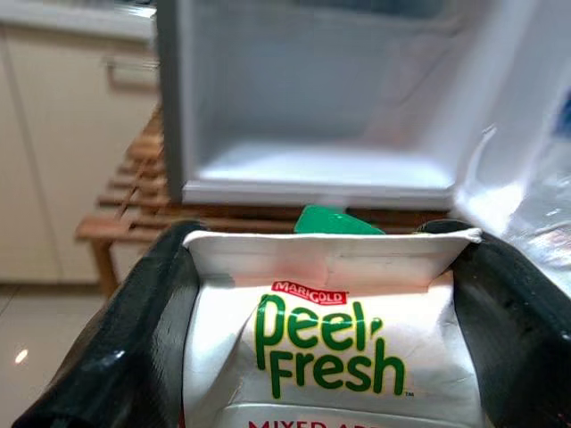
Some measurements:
From where the picture was taken, the white Peel Fresh juice carton @ [331, 339] is about 7 cm away.
By my estimate, the surface at [532, 144] is 34 cm from the camera.
As the crow flies, the surface at [439, 133] to the white Peel Fresh juice carton @ [331, 339] is 50 cm.
The range from the camera to the surface at [279, 252] is 8 cm.
The surface at [459, 129] lies at roughly 47 cm from the camera.
